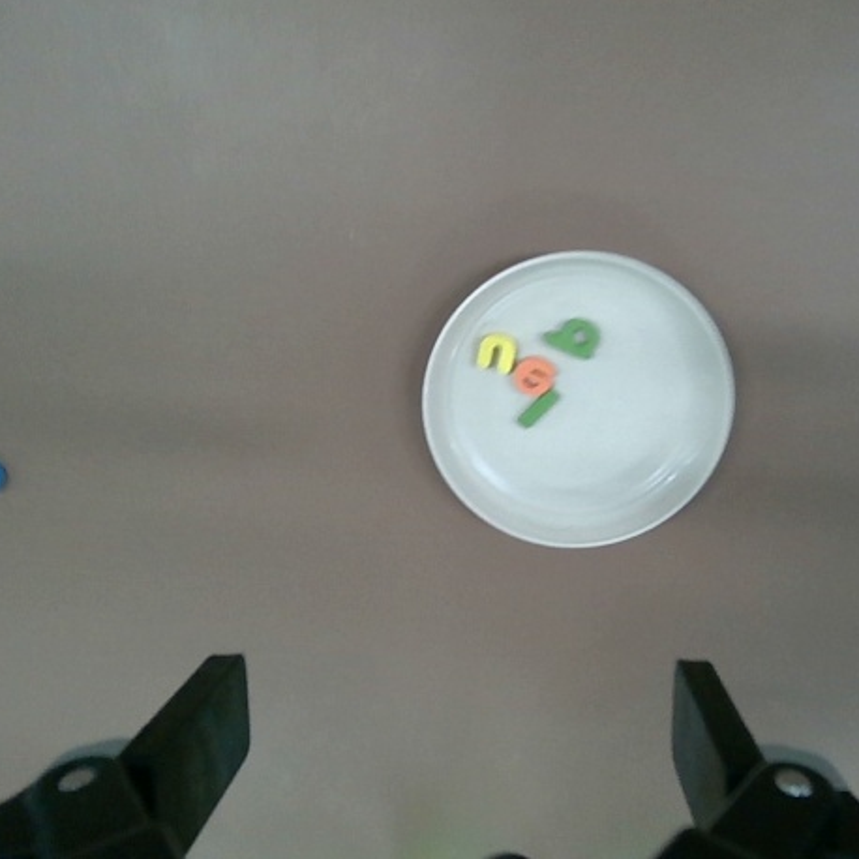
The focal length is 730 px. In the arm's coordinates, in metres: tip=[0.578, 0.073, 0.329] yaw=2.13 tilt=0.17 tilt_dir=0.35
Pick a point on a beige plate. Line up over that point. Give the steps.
Beige plate: at (661, 467)
Spot straight below the gripper: (511, 363)
Offset right in the image ≈ 0.101 m
Offset up in the image ≈ -0.073 m
Image right, in the arm's axes = (cos(yaw), sin(yaw)) = (cos(2.13), sin(2.13)) = (-0.531, 0.848)
Image up, in the arm's axes = (-sin(yaw), cos(yaw)) = (-0.848, -0.531)
Move = offset right * image right + offset up * image up = 0.101 * (-0.531, 0.848) + (-0.073) * (-0.848, -0.531) = (0.008, 0.124) m
New position = tip + move = (0.578, 0.073) + (0.008, 0.124) = (0.586, 0.197) m
Distance to move = sqrt(0.008^2 + 0.124^2) = 0.124 m
Already lined up (within 0.02 m)? 0.124 >= 0.02, so no
